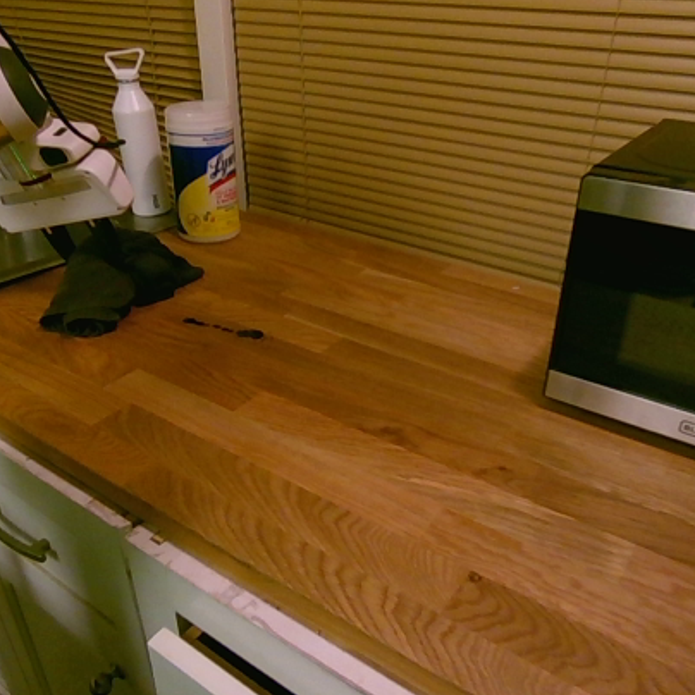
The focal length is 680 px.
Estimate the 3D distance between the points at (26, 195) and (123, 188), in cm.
13.0
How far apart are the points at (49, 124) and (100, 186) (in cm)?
9.2
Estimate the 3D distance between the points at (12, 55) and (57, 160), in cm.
12.6
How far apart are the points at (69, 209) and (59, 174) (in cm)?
5.5
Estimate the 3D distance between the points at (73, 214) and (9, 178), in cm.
8.1
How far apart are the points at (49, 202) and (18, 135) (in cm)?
15.1
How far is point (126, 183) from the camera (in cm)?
83.9
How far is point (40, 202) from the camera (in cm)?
85.3
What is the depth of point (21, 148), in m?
0.78
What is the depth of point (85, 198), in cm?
83.2
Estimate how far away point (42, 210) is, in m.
0.86
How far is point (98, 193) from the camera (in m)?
0.82
